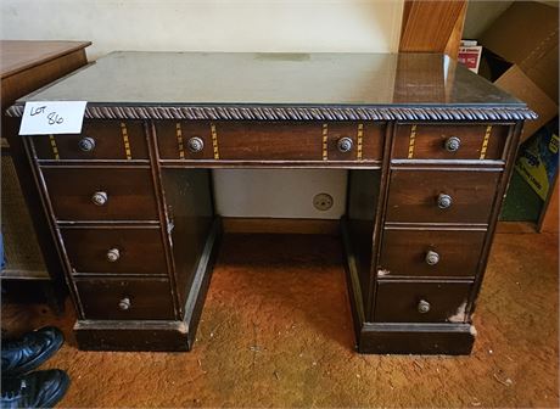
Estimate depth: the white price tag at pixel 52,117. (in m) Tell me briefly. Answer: Close to 1.27 m.
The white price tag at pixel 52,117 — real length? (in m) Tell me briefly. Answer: Roughly 0.14 m at its longest.
